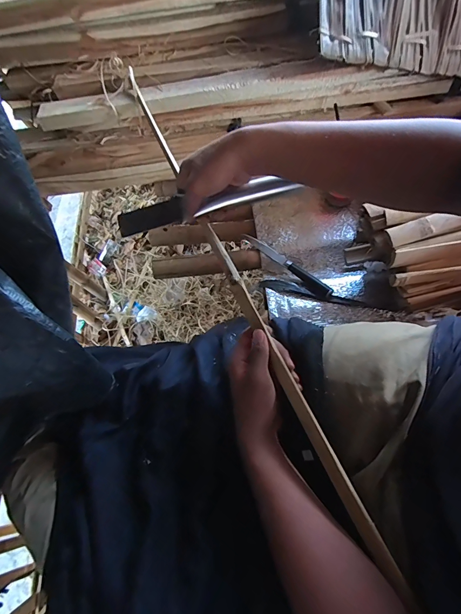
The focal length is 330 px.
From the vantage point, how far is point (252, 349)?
0.417 meters

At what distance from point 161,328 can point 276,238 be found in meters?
0.601

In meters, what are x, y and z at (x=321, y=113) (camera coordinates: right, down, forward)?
(0.194, -0.411, 0.708)

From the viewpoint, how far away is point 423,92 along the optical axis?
0.687 meters

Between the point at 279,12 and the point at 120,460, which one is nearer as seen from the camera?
the point at 120,460

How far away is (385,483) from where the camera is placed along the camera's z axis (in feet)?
1.200

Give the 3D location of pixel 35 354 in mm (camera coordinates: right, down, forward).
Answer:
(-269, 66, 460)

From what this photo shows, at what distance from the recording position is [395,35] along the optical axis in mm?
574

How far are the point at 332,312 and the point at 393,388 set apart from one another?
24.9cm

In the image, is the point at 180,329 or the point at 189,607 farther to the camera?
the point at 180,329

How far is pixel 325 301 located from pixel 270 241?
176mm

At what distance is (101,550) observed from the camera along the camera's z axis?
0.403 m

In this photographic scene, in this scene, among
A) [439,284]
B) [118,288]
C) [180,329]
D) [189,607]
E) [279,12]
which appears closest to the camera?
[189,607]

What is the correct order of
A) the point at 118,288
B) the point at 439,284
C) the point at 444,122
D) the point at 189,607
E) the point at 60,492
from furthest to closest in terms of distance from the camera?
the point at 118,288 > the point at 439,284 > the point at 60,492 > the point at 189,607 > the point at 444,122

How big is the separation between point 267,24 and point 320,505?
0.844m

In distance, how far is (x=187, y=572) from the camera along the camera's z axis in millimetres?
389

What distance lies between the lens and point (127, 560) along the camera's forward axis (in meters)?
0.394

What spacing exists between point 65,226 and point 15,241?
4.101 feet

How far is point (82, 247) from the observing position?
4.218 ft

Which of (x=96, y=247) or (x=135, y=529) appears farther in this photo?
(x=96, y=247)

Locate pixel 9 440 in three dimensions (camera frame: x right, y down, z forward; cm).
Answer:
(-34.8, 21.1, 52.6)

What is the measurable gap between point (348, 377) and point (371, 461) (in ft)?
0.321

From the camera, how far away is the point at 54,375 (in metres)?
0.480
